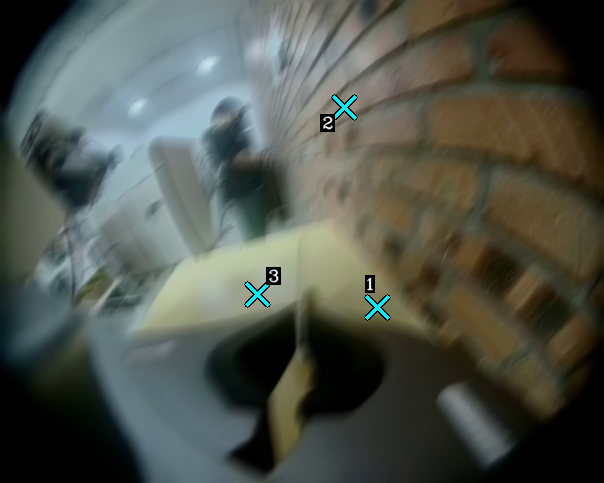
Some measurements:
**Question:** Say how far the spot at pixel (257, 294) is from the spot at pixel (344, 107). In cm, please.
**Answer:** about 41.6 cm

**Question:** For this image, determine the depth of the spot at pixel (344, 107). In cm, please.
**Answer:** about 20.7 cm

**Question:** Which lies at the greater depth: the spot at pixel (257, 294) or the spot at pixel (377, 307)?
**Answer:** the spot at pixel (257, 294)

